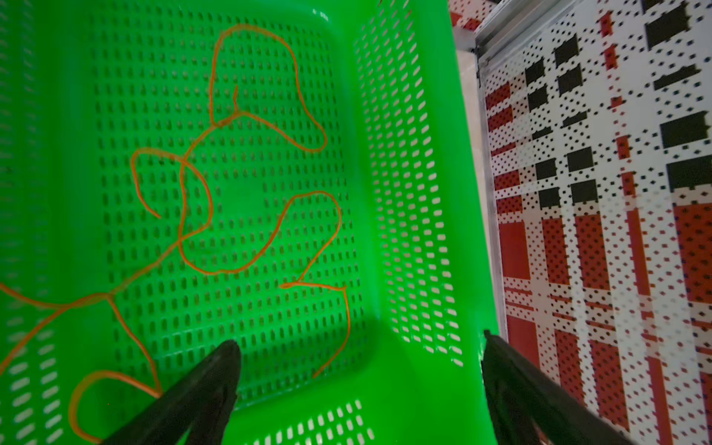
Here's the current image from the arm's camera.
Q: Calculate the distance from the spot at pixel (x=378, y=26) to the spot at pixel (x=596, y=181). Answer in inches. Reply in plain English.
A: approx 9 inches
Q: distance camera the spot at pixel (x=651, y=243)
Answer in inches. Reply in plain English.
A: Roughly 8 inches from the viewpoint.
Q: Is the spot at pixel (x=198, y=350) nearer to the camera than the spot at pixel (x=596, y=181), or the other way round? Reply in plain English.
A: The spot at pixel (x=198, y=350) is in front.
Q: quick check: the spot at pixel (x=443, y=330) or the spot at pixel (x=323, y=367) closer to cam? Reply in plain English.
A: Closer: the spot at pixel (x=443, y=330)
